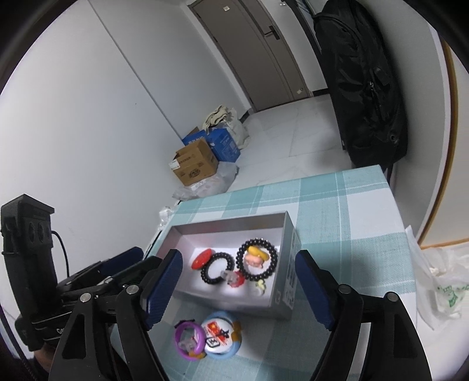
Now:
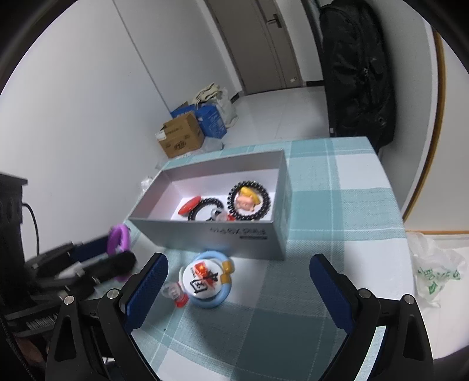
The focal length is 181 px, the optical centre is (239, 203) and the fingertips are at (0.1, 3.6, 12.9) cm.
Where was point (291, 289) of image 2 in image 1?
[295, 347]
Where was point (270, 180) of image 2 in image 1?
[276, 238]
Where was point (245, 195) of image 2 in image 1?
[253, 255]
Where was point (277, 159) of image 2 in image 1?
[281, 218]
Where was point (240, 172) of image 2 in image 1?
[247, 230]
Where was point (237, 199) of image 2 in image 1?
[246, 258]
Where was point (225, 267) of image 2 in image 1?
[235, 326]
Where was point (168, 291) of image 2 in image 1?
[185, 344]
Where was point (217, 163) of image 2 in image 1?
[223, 223]
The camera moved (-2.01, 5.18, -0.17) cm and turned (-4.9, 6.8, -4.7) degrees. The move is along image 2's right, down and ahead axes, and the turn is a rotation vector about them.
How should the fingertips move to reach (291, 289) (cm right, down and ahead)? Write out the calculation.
In image 1: (295, 347)
Lens distortion: too large to triangulate
Depth ~ 14.0 cm
Right of the camera ~ 4.5 cm
Down from the camera ~ 7.4 cm
Offset = (right, down, depth) - fingertips = (4.5, 7.4, 14.0) - (0.1, 3.6, 12.9) = (4.4, 3.8, 1.1) cm
Would the fingertips close on that exact spot? no
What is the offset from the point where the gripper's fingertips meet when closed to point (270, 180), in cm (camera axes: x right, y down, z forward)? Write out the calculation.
In image 1: (276, 238)
Lens distortion: small
With the camera's turn undone = (276, 238) rotated by (4.9, -6.8, 4.7) degrees = (251, 224)
Shift in y = 224 - 180 = 44 px
Pixels from centre = 224 - 203 = 21 px
Depth = (focal length * move down - pixels from centre * move ahead) / shift = (181 * 5.18 - 21 * (-0.17)) / 44 = (937.58 - (-3.57)) / 44 = 941.15 / 44 = 21.4 cm
Right of the camera ~ 3.7 cm
Down from the camera ~ -2.9 cm
Offset = (right, down, depth) - fingertips = (3.7, -2.9, 21.4) - (0.1, 3.6, 12.9) = (3.6, -6.5, 8.5) cm
Would the fingertips close on that exact spot? no
